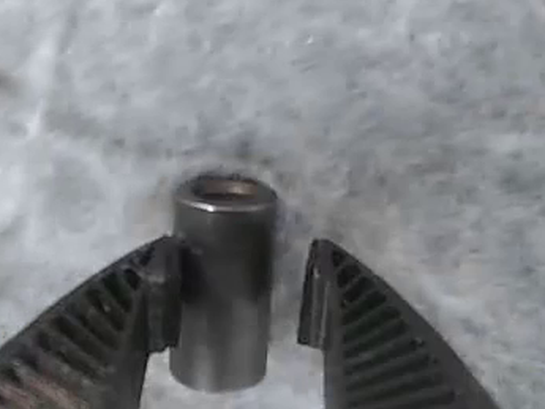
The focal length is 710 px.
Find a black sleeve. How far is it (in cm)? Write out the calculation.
Location: (225, 292)
Edges: (214, 390), (228, 174)
Apparent size = sqrt((228 - 214)^2 + (390 - 174)^2) = 216 px
Real size ≈ 3.7 cm
Depth = focal length * real size / apparent size = 710 * 3.7 / 216 = 12.2 cm
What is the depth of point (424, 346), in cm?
10.0
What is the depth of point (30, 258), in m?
0.132
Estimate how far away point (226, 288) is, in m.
0.117
